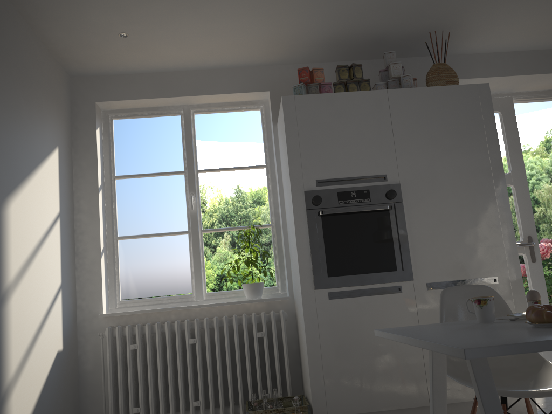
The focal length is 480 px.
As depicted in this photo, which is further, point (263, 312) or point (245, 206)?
point (245, 206)

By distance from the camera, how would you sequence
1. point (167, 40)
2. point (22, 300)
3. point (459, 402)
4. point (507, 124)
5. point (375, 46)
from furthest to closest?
point (507, 124), point (375, 46), point (167, 40), point (459, 402), point (22, 300)

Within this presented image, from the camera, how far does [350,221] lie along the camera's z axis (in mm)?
2948

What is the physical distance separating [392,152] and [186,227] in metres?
1.59

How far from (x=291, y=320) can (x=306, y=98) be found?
1506mm

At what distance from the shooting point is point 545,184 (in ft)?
39.9

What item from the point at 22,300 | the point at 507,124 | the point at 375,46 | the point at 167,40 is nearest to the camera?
the point at 22,300

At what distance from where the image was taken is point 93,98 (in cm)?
351

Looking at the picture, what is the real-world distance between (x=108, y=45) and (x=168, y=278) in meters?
1.65

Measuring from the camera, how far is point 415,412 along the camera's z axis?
111 inches

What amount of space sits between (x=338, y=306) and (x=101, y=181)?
1936 millimetres

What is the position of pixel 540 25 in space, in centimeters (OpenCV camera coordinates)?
(189, -143, 342)

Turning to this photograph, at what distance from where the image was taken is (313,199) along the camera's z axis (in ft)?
9.57

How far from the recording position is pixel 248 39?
10.6ft

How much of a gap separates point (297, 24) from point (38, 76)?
166 centimetres

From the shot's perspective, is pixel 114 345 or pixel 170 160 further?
pixel 170 160

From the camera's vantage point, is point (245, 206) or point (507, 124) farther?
point (245, 206)

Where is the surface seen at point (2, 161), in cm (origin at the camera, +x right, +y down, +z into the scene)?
(-138, -32, 240)

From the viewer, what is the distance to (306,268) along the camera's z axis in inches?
114

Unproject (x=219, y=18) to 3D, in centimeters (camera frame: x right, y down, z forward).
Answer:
(-35, -129, 298)

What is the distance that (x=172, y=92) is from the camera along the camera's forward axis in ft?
11.7

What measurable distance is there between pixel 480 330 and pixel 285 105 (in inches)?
77.8

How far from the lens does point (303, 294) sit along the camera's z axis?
286 centimetres
